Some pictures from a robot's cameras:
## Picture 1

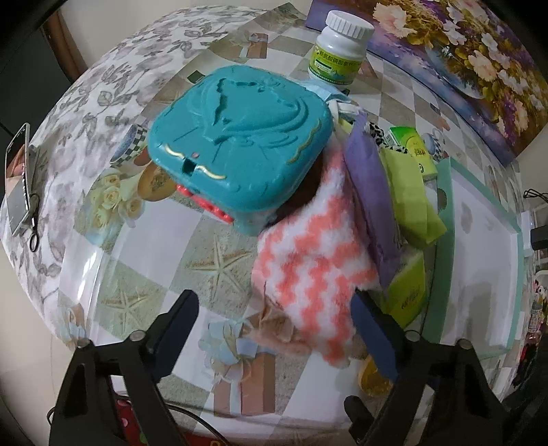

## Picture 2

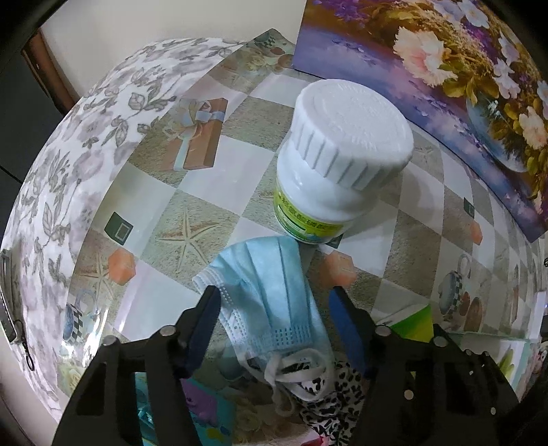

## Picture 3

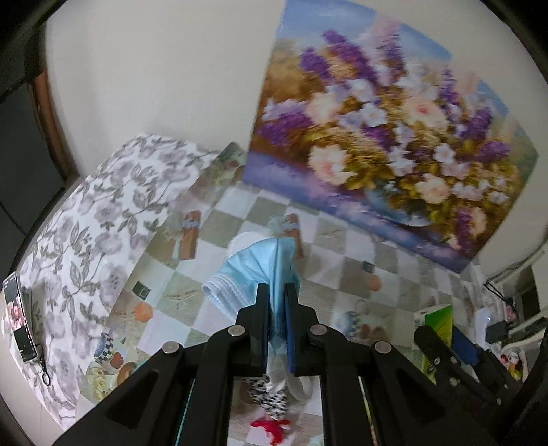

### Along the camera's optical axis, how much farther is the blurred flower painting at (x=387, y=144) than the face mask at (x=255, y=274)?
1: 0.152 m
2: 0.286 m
1

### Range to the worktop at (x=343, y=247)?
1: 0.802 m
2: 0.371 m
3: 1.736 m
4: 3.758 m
2

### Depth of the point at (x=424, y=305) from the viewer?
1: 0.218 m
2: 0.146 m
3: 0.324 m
3

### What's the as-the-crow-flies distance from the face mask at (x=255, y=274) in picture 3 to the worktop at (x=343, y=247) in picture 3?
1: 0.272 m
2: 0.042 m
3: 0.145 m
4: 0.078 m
1

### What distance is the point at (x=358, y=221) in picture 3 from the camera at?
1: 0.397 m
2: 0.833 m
1

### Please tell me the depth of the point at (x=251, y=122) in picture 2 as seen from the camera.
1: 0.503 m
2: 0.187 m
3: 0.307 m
2

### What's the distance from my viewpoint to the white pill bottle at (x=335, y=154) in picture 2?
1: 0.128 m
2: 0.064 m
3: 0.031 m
2

